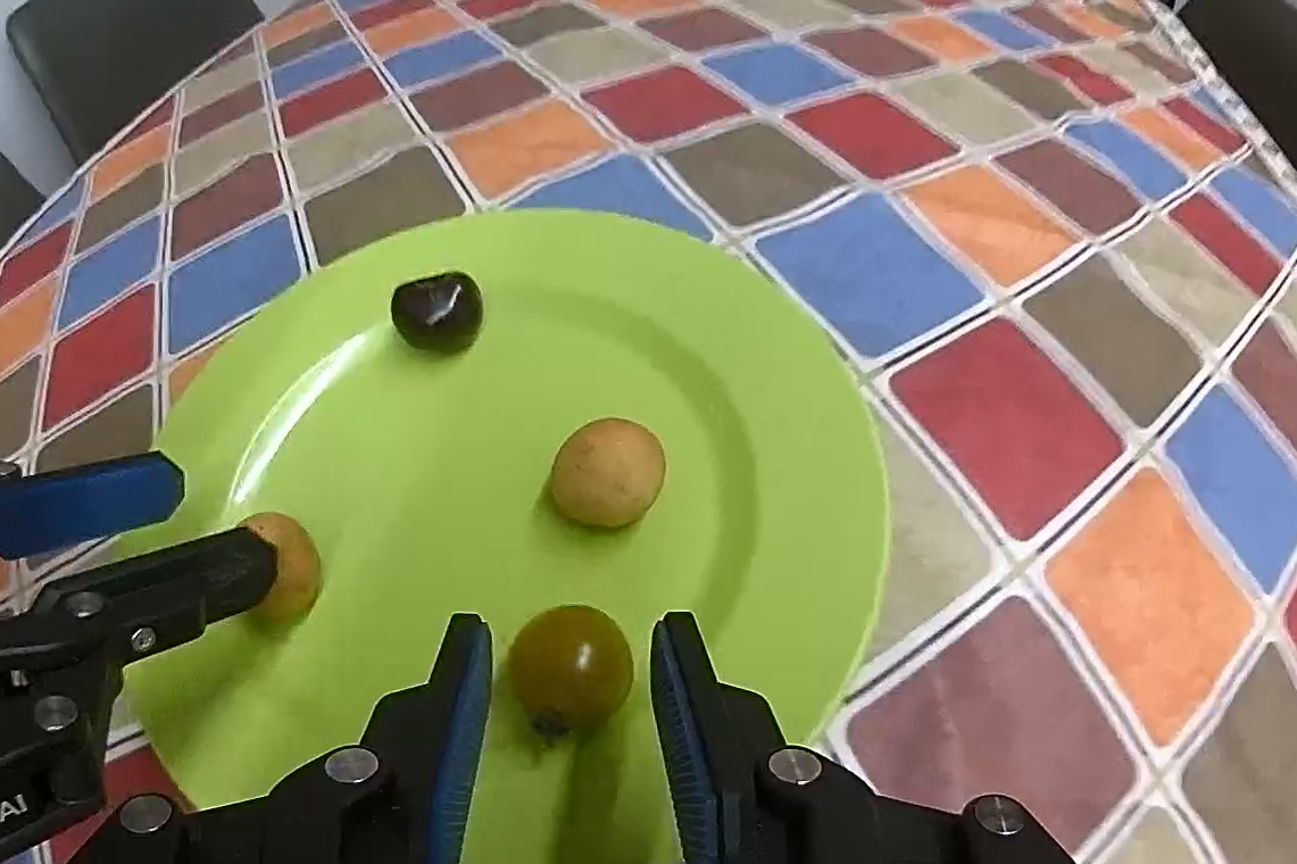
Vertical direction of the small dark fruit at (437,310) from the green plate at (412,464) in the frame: up
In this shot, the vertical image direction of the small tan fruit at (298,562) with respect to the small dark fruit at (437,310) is down.
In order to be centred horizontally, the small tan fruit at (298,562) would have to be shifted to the right.
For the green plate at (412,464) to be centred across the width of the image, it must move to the right.
